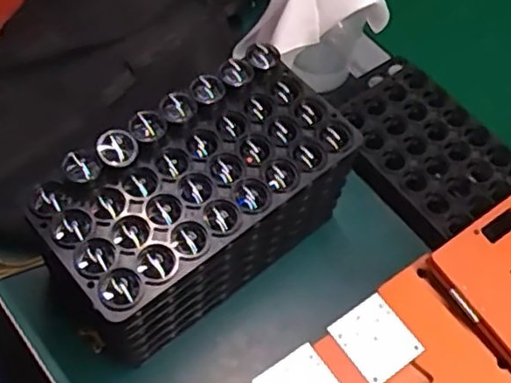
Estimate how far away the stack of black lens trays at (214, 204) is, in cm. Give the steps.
Opposite edges: (60, 293), (321, 95)
Physical size: about 21.5 cm
Apparent size = sqrt((321 - 60)^2 + (293 - 95)^2) = 328 px
Focal length: about 640 px
Depth = focal length * physical size / apparent size = 640 * 21.5 / 328 = 42.0 cm
